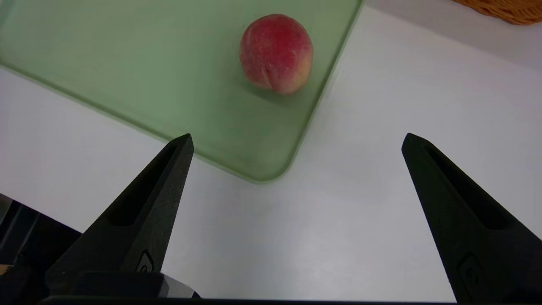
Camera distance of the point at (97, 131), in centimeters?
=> around 31 cm
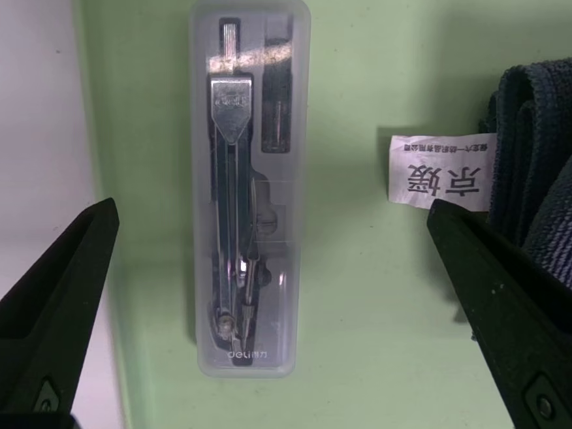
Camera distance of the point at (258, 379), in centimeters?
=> around 17 cm
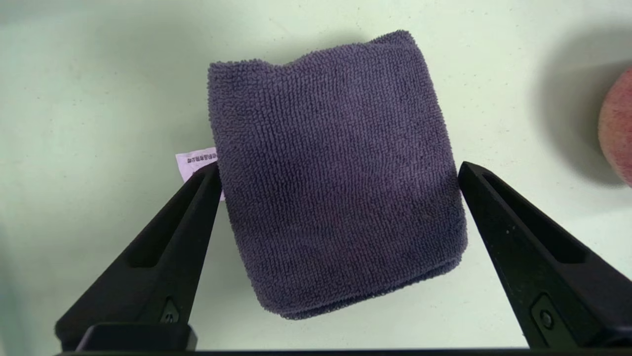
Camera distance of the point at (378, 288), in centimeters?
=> around 11 cm
